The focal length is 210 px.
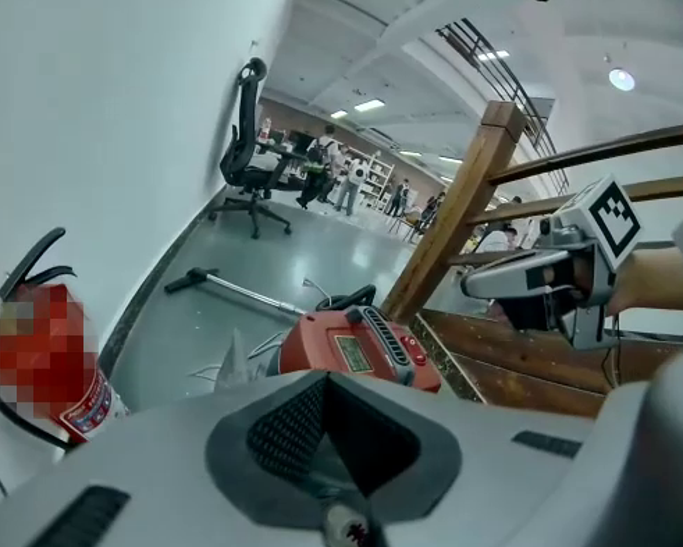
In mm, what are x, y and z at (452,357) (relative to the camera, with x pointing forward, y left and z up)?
(945, -551, -410)

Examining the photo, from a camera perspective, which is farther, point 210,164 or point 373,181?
point 373,181

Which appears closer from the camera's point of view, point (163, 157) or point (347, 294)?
point (163, 157)

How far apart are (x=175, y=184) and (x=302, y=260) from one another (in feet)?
2.913

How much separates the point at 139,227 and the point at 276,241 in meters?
1.030

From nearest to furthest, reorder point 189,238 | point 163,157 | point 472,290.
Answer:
1. point 472,290
2. point 163,157
3. point 189,238

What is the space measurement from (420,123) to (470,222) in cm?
462.0

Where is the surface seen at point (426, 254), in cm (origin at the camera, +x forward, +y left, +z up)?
(103.8, -43.3, 9.8)

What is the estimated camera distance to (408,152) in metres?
5.021

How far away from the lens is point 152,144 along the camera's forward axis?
1.342 ft

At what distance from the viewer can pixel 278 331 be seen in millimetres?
785

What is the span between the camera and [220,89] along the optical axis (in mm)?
779

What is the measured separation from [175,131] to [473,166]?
4.021 feet

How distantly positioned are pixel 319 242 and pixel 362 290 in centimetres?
110.2

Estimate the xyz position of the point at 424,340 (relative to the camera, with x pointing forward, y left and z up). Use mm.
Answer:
(1093, -459, -364)

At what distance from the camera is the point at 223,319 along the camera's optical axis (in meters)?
0.710

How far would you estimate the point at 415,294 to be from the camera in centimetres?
109.5

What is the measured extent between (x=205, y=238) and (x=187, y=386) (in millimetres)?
935

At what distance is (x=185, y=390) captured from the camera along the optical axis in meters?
0.443

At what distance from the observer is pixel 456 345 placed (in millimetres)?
942

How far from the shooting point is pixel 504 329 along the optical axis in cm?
76.7

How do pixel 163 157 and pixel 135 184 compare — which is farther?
pixel 163 157

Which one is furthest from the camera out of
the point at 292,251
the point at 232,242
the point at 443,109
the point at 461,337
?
the point at 443,109
